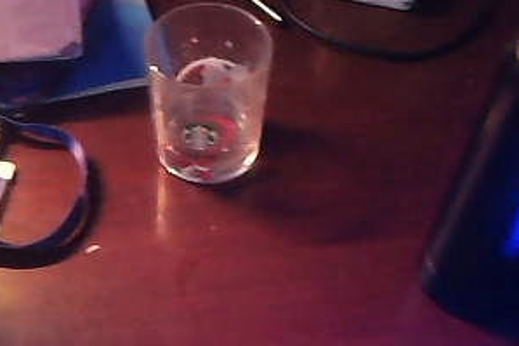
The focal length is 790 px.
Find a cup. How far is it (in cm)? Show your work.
Pixel: (209, 51)
Edge pixels: (208, 4), (208, 183)
Size in pixels = 183 - 4 = 179 px
Actual size ~ 11.4 cm
Distance = focal length * actual size / size in pixels = 790 * 11.4 / 179 = 50.3 cm
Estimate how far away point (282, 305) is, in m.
0.487
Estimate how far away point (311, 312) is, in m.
0.485
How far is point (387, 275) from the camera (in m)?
0.499
